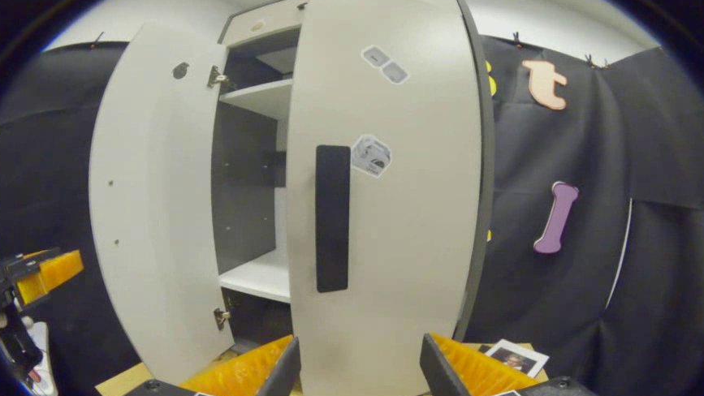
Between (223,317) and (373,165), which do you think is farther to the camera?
(223,317)

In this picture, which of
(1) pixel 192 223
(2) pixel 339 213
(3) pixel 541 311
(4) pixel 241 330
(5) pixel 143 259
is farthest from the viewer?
(3) pixel 541 311

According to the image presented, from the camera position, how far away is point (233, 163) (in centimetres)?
54.9

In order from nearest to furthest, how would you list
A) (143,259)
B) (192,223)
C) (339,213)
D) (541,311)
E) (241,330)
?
1. (339,213)
2. (143,259)
3. (192,223)
4. (241,330)
5. (541,311)

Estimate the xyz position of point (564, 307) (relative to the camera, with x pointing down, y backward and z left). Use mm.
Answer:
(450, -697, -874)

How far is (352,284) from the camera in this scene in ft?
0.879

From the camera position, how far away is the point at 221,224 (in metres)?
0.515

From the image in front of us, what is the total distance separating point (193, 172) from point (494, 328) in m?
1.150

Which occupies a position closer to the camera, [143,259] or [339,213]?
[339,213]

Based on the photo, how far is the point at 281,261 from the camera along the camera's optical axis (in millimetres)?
640

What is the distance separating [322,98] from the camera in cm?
25.0

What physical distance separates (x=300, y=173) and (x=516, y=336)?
111.6 cm

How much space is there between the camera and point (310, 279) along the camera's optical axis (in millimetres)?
248

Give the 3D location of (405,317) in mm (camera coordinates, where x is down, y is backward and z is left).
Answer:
(175, -301, -71)

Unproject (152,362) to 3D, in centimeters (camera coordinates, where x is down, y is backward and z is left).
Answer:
(30.9, -26.7, 36.9)

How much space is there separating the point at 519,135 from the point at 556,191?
26.9cm

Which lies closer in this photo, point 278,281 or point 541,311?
point 278,281

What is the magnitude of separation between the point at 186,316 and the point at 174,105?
1.490 feet

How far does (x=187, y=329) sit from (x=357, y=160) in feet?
1.590

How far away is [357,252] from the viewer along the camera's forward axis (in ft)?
0.887

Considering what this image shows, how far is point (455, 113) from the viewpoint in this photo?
0.313 m

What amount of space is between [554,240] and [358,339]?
0.875m

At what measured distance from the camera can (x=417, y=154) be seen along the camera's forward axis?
0.966ft
